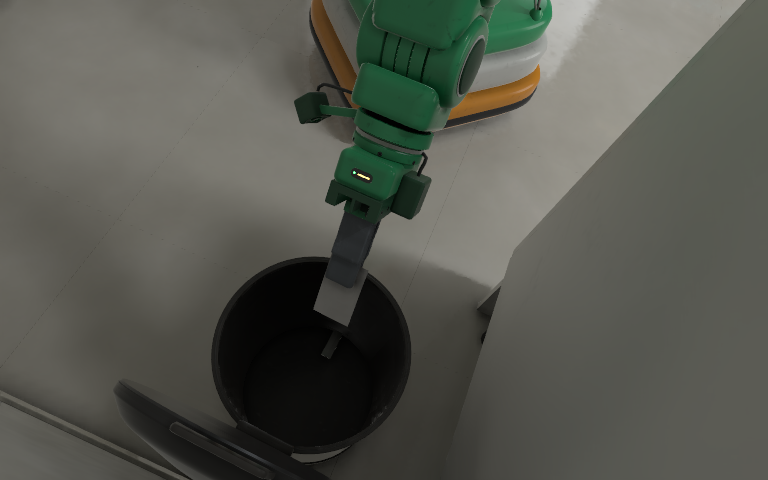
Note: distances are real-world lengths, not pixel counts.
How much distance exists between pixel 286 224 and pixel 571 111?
0.832 m

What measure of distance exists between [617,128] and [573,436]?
1.144m

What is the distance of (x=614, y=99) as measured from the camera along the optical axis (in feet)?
4.585

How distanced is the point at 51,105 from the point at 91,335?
0.553 meters

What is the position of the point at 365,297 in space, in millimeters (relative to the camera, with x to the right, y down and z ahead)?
(-27, 85, 737)

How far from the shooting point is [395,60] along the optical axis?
387mm

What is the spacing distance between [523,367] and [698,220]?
300 mm

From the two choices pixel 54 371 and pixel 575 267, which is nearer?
pixel 575 267

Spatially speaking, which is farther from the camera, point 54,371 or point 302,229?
point 302,229

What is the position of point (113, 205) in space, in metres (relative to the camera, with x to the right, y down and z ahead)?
(-0.560, -0.071, 1.031)

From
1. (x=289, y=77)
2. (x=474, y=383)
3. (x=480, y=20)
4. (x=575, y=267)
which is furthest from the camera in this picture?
(x=289, y=77)

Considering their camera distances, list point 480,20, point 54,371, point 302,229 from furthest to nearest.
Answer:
point 302,229 > point 54,371 > point 480,20

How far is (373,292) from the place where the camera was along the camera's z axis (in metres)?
0.701

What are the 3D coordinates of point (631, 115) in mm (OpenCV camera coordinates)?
(686, -345, 1380)

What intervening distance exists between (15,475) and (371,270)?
745 mm

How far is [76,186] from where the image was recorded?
1.037 metres

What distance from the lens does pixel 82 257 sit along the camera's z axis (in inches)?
38.38

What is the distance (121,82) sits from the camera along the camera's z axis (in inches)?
45.93

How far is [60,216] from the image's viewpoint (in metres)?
1.004

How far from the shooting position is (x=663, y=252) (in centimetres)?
40.7

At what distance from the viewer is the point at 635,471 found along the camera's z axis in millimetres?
322

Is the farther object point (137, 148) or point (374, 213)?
point (137, 148)

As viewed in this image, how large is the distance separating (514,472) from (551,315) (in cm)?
18.5
